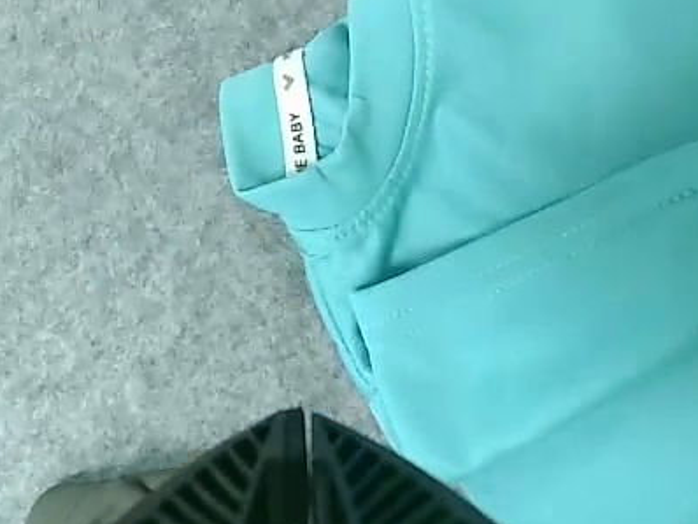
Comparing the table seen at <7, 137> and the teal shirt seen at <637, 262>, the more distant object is the table.
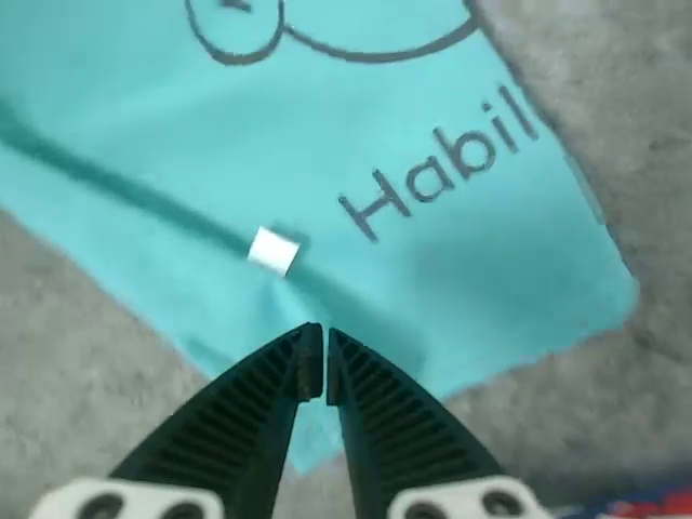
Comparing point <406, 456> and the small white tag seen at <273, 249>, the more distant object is the small white tag seen at <273, 249>.
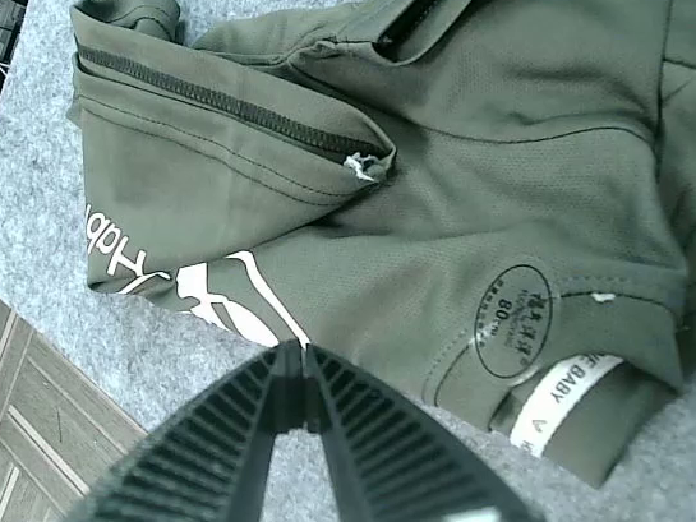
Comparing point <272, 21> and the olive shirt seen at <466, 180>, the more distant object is point <272, 21>.
